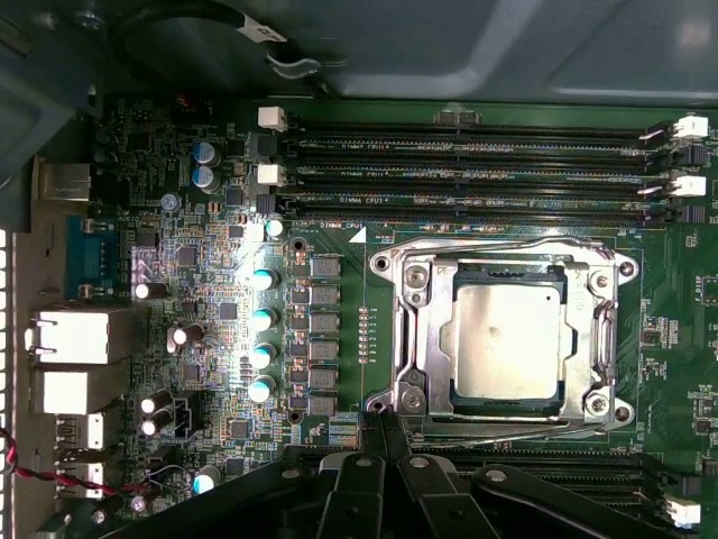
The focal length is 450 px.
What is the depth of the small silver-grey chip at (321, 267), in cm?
17.1
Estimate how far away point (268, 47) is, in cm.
13.9
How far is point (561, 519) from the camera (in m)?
0.089
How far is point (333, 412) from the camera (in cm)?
16.6
